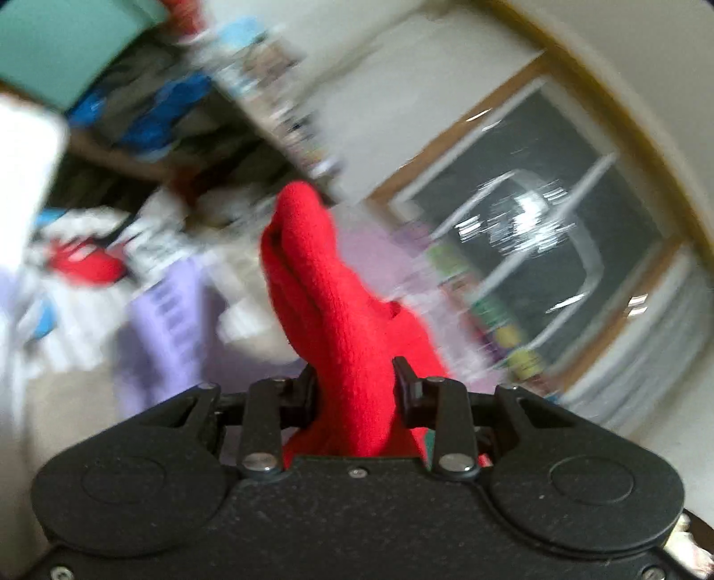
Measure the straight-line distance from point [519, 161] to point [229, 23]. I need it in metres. 1.583 metres
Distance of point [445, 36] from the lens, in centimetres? 160.9 centimetres
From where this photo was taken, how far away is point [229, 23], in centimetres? 90.2 centimetres
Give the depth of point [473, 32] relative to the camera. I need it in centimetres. 158.3 centimetres
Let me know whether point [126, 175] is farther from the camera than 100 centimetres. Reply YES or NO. NO
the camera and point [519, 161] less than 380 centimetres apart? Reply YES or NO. YES
